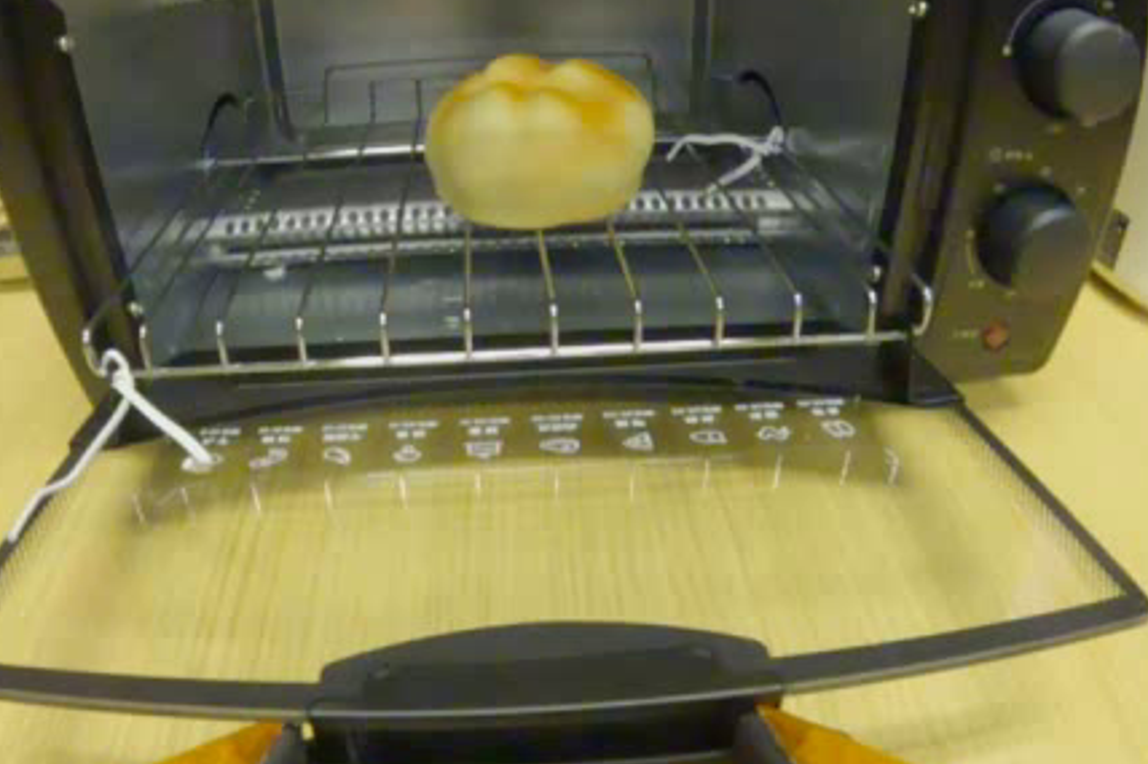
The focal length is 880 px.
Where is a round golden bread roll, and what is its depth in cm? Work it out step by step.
Location: (537, 130)
Edge pixels: (427, 142), (653, 142)
Size in the image = 653 - 427 = 226 px
Actual size: about 6.3 cm
Distance = focal length * actual size / size in the image = 880 * 6.3 / 226 = 24.5 cm
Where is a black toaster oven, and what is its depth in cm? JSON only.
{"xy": [873, 36], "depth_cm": 22.8}
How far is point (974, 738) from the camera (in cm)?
18.2
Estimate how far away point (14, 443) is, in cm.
29.9
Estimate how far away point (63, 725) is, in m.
0.196
